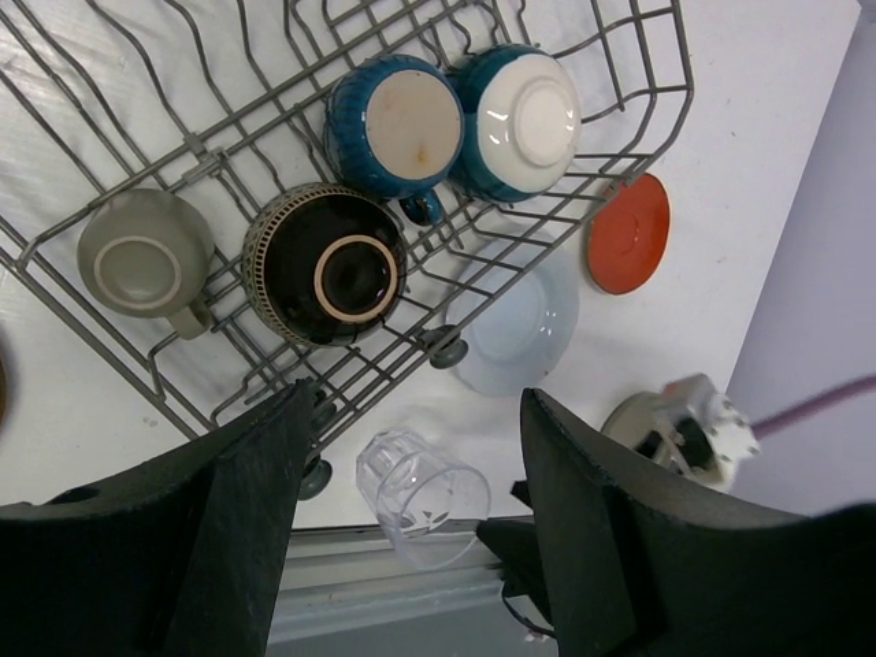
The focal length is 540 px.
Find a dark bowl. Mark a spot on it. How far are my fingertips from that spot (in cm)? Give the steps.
Where the fingertips would meet: at (414, 395), depth ≈ 14.9 cm
Dark bowl: at (323, 249), depth ≈ 31.0 cm
Forward = object depth - fingertip depth = 31.0 - 14.9 = 16.1 cm
Right of the fingertips ≈ -5.9 cm
Down from the fingertips ≈ -6.5 cm
Distance = √(forward² + right² + down²) = √(16.1² + (-5.9)² + (-6.5)²) = 18.3 cm
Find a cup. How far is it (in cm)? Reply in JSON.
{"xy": [144, 252], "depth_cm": 26.7}
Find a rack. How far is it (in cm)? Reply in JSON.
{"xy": [186, 99], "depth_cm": 31.3}
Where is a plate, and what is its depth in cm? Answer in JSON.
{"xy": [518, 338], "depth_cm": 49.9}
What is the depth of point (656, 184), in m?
0.54
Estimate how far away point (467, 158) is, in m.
0.37
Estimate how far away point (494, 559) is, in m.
0.57
